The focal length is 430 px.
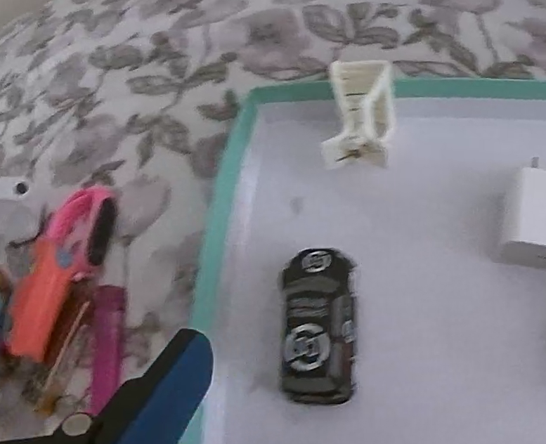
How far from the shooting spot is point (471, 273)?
0.195 metres

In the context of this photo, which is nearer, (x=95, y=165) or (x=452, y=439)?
(x=452, y=439)

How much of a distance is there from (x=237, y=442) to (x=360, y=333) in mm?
83

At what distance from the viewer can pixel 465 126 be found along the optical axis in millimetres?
232

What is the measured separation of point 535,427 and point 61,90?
44.9cm

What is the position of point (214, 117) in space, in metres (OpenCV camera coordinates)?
(-0.043, -0.071, 0.294)

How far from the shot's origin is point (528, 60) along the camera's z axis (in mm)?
247

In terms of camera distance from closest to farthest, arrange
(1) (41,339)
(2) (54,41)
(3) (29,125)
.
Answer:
(1) (41,339)
(3) (29,125)
(2) (54,41)

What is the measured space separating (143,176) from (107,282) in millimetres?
75

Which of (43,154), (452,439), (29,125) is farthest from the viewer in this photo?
(29,125)

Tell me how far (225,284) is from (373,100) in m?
0.120

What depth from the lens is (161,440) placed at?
8.5 cm

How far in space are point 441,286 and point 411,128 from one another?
99mm

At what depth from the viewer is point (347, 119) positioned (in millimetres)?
205

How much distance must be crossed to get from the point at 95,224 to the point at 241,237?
100 mm

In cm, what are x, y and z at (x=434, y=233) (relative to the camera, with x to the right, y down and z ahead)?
(8.2, 0.6, 21.0)

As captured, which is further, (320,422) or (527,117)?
(527,117)

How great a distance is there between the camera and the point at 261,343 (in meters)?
0.211

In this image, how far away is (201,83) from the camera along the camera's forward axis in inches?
12.38

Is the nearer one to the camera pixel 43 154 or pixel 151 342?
pixel 151 342

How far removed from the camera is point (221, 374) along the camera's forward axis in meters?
0.208

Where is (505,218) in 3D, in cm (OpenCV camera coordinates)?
(10.8, -0.1, 18.1)

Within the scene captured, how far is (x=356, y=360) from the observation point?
0.635 feet
